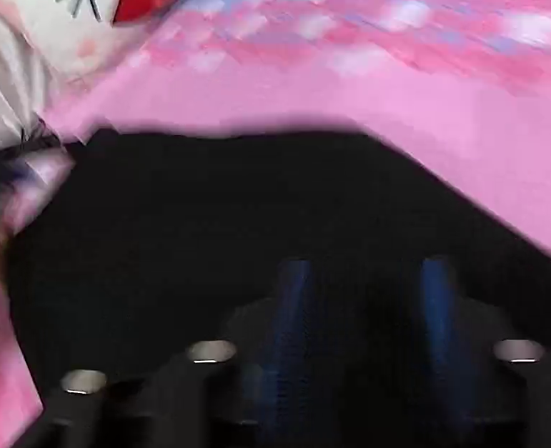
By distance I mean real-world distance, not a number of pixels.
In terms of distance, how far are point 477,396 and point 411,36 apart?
0.236 meters

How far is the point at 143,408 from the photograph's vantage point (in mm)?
74

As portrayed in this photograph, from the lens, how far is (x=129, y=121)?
1.332 ft

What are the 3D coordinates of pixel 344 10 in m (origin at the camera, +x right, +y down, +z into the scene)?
(0.049, -0.166, 0.312)

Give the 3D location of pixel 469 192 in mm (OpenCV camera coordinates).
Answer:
(77, -11, 163)

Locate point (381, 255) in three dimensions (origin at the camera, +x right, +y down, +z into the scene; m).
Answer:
(0.037, 0.011, 0.152)

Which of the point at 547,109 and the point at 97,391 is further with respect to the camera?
the point at 547,109

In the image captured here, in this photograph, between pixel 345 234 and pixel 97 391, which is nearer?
pixel 97 391

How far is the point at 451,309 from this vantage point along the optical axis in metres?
0.093

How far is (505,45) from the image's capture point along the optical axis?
7.80 inches

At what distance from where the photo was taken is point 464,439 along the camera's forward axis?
64 millimetres

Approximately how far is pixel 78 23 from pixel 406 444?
692mm

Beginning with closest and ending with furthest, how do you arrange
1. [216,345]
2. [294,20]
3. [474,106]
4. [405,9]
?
1. [216,345]
2. [474,106]
3. [405,9]
4. [294,20]

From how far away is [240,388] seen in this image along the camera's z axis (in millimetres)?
78

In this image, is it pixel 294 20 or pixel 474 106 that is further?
pixel 294 20

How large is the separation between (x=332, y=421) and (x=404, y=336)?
0.117 ft

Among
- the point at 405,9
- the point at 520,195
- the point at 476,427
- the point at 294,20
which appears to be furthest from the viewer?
the point at 294,20

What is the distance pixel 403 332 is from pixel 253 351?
65mm

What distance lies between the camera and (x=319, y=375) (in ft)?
0.454

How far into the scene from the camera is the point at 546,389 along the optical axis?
63mm

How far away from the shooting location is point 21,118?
2.494 feet

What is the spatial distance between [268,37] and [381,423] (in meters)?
0.322

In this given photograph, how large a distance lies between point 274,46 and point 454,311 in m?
0.295
